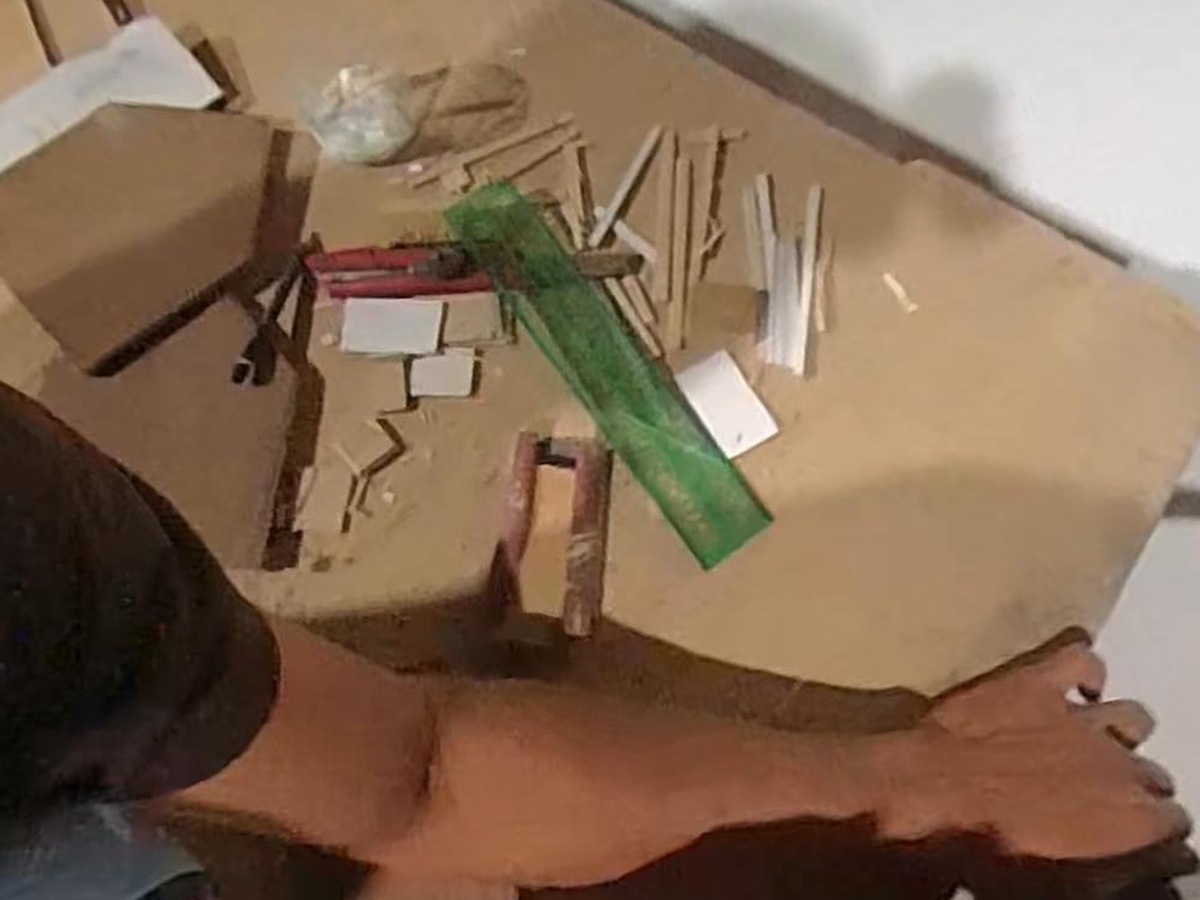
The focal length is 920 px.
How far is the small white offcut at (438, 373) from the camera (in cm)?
50.3
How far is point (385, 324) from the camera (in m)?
0.509
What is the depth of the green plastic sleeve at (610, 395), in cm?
49.9
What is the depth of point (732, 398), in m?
0.495
